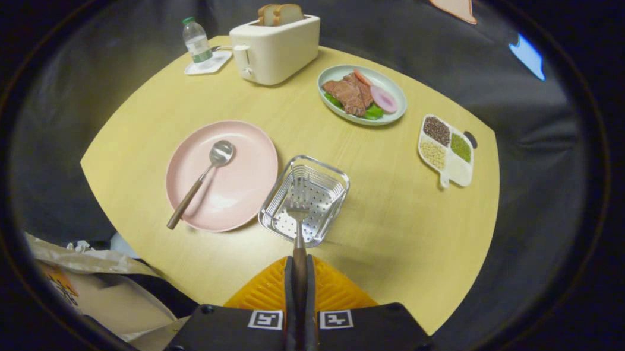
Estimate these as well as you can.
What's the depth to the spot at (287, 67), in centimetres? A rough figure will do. 36 centimetres.
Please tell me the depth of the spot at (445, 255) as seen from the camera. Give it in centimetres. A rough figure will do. 28 centimetres.
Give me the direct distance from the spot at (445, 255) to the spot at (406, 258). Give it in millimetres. 98 millimetres.
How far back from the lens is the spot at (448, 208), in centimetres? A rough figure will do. 31 centimetres.
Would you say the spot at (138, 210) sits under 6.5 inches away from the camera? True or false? False.
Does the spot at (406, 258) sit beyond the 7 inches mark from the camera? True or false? True.
